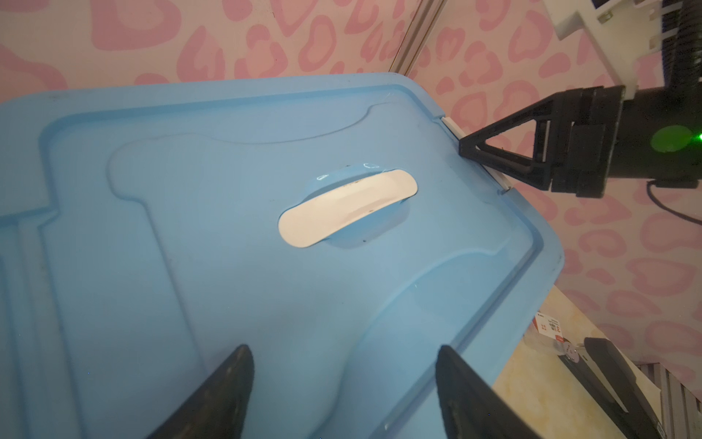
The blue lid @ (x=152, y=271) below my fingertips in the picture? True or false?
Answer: False.
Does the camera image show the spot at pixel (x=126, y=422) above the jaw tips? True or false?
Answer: False.
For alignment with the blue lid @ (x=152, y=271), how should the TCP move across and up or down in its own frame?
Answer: It's 7.9 cm left and 2.2 cm up.
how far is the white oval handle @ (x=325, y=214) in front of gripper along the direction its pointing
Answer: Still 7.2 cm.
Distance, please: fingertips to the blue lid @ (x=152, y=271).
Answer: roughly 8.5 cm
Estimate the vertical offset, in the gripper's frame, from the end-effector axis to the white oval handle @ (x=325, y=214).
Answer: Shift 2.4 cm up.
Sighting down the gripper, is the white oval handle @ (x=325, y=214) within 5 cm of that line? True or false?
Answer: True.
